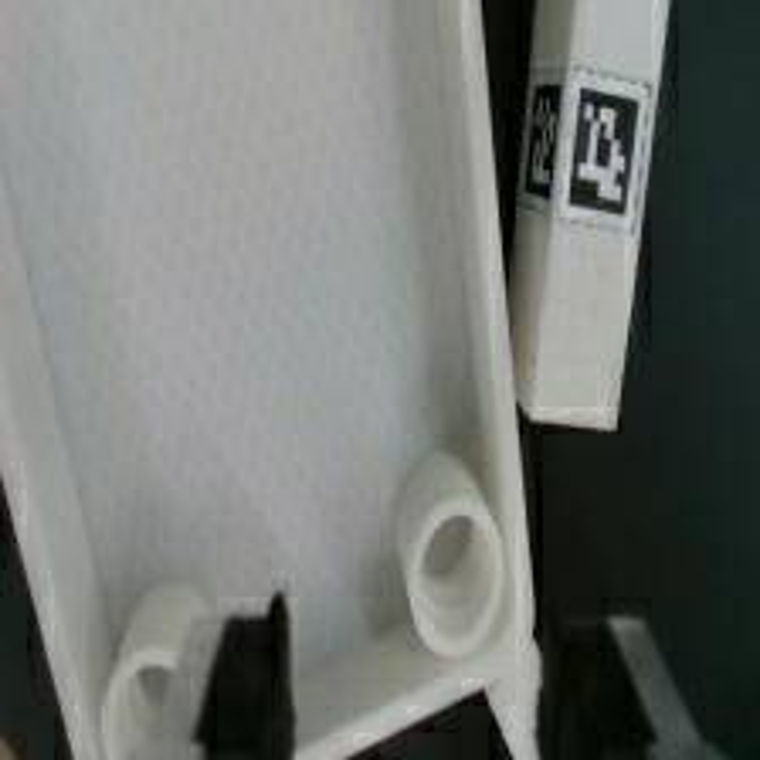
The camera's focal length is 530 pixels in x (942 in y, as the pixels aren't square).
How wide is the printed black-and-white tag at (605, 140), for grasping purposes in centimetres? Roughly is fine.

3cm

